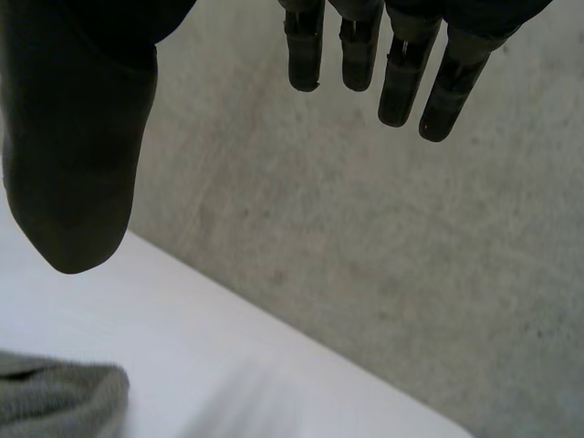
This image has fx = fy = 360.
The surface at [348, 314] vs the surface at [265, 368]: is the first one nearer the camera? -> No
I'd like the distance from the camera to the surface at [117, 265]. Answer in cm. Reply in plain English. -> 59.2 centimeters.
What distance separates the surface at [390, 239] from the camera? Answer in cm. Reply in plain English. -> Around 63.4 centimeters.
From this vantage point, how far off is the surface at [496, 89]? Answer in cm. Reply in plain English. -> I'd estimate 57.2 centimeters.
How far into the scene is the surface at [398, 312], counting from the camera? Answer in cm. Reply in plain English. -> The depth is 64.0 centimeters.
